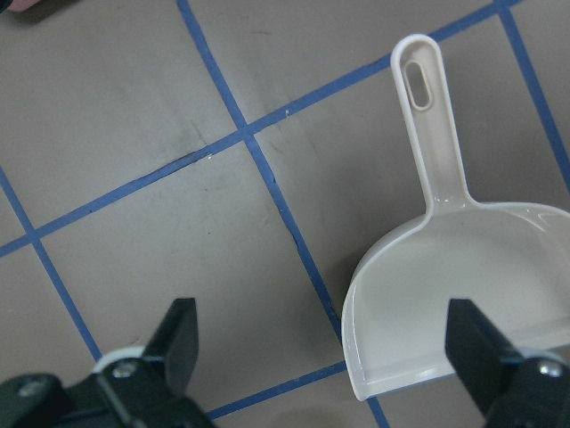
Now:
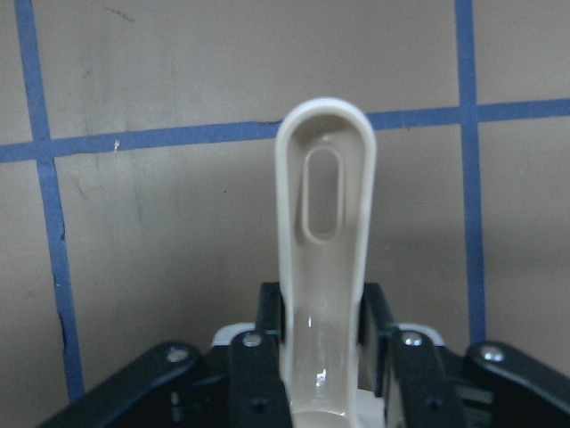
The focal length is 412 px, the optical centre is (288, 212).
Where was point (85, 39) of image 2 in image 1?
[246, 56]
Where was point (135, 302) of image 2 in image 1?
[330, 203]
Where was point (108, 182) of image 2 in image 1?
[289, 137]
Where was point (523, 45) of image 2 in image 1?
out of view
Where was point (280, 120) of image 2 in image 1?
[382, 57]
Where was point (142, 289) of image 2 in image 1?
[331, 193]
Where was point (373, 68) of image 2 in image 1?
[429, 1]
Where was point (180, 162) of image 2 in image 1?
[328, 108]
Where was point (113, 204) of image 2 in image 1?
[297, 149]
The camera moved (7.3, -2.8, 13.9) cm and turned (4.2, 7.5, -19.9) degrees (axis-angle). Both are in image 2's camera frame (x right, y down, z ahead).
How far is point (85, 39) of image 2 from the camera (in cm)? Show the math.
Same point in image 1: (246, 56)
Lens distortion: small
Corrected for the turn = (246, 56) rotated by (-4.2, -7.5, 19.9) degrees = (244, 73)
Shift in x = 244 - 85 = 159 px
Pixels from centre = 244 - 288 = -44 px
Depth = (focal length * move right - pixels from centre * move ahead) / shift = (412 * 7.3 - (-44) * 13.9) / 159 = (3007.6 - (-611.6)) / 159 = 3619.2 / 159 = 22.8 cm
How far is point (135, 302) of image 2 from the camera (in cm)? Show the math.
Same point in image 1: (330, 203)
Lens distortion: small
Corrected for the turn = (330, 203) rotated by (-4.2, -7.5, 19.9) degrees = (272, 238)
Shift in x = 272 - 135 = 137 px
Pixels from centre = 272 - 288 = -16 px
Depth = (focal length * move right - pixels from centre * move ahead) / shift = (412 * 7.3 - (-16) * 13.9) / 137 = (3007.6 - (-222.4)) / 137 = 3230 / 137 = 23.6 cm
